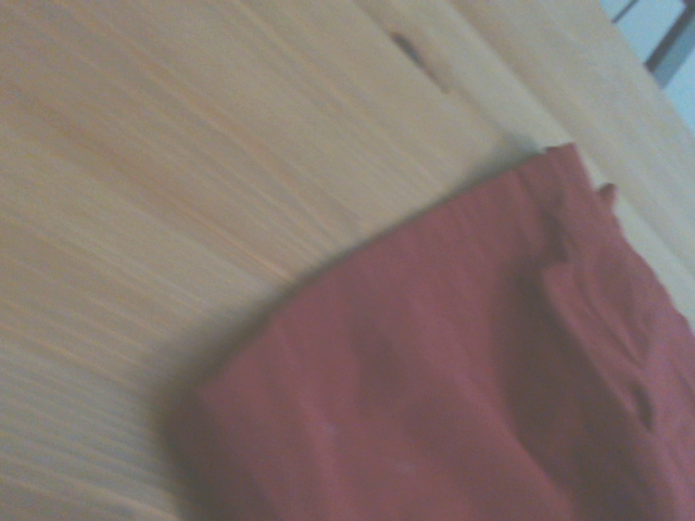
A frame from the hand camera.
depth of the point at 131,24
~17.9 centimetres
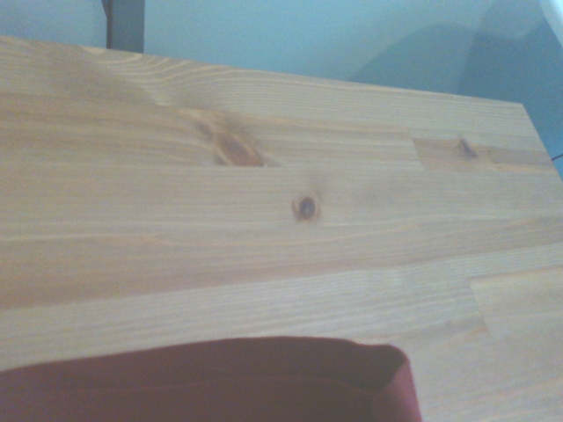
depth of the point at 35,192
~27.3 centimetres
